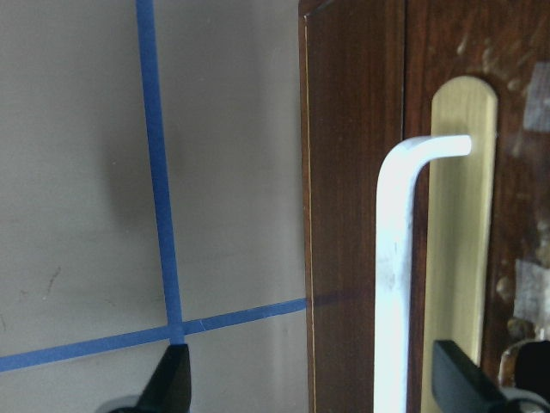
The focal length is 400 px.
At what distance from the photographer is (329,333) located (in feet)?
0.93

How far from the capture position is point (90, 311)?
0.848ft

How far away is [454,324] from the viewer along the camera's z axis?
0.512ft

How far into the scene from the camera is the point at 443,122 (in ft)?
0.50

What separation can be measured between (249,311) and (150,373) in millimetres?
81

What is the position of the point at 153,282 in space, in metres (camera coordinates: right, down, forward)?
(-0.084, 0.050, 0.270)

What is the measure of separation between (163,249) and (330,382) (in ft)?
0.50

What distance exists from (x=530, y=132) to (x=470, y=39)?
0.04 m

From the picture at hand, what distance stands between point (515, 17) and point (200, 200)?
0.20 metres

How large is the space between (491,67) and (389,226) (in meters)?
0.06

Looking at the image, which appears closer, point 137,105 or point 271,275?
point 137,105

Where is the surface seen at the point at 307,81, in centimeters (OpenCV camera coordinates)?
(2.0, -8.6, 26.9)

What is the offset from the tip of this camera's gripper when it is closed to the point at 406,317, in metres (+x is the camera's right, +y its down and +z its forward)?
(0.035, -0.017, -0.013)

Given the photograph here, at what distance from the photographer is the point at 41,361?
0.25 meters

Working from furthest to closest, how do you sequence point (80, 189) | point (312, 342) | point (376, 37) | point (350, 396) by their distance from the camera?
point (312, 342) > point (350, 396) > point (80, 189) > point (376, 37)

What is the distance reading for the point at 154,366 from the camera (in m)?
0.28

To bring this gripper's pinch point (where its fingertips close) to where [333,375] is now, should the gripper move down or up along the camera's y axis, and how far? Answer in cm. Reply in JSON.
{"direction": "down", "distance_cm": 6.2}

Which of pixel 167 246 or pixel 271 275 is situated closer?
pixel 167 246

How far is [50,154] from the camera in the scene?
0.772 feet

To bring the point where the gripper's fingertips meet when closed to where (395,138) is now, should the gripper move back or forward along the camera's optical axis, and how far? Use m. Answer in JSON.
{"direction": "forward", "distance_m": 0.027}

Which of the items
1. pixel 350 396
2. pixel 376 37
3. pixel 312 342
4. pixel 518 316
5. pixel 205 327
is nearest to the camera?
pixel 518 316

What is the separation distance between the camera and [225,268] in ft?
0.94

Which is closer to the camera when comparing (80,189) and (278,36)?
(80,189)

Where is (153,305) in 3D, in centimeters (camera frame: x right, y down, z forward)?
(-8.5, 6.6, 27.2)

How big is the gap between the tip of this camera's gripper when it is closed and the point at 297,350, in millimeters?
170

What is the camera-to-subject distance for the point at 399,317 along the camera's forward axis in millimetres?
147

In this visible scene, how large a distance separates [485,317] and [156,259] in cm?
19.9
